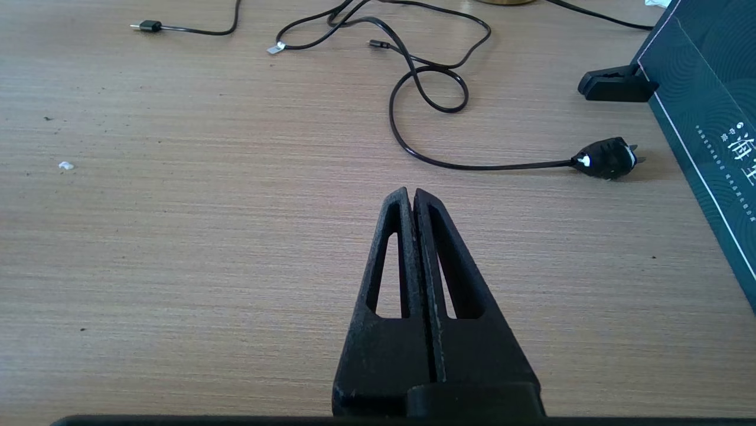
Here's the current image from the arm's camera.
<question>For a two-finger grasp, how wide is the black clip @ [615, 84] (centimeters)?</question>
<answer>around 3.5 cm</answer>
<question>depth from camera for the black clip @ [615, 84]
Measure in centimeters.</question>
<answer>around 39.0 cm</answer>
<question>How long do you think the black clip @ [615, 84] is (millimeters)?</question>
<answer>around 78 mm</answer>
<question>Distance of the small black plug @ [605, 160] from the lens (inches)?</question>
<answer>around 13.1 in</answer>
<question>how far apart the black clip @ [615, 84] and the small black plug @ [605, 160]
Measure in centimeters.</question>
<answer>around 11.3 cm</answer>
